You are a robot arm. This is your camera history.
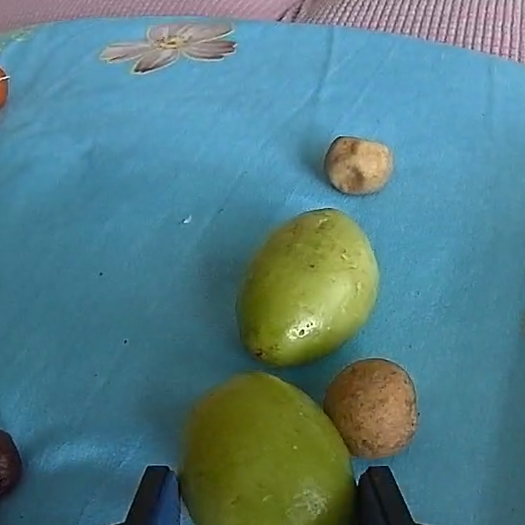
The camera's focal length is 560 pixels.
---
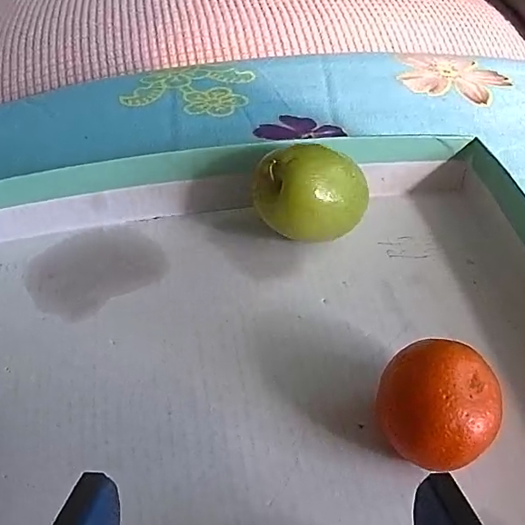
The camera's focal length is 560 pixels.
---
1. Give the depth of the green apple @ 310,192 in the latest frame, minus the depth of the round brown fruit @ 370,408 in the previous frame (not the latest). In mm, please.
65 mm
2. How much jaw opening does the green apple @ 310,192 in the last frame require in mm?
45 mm
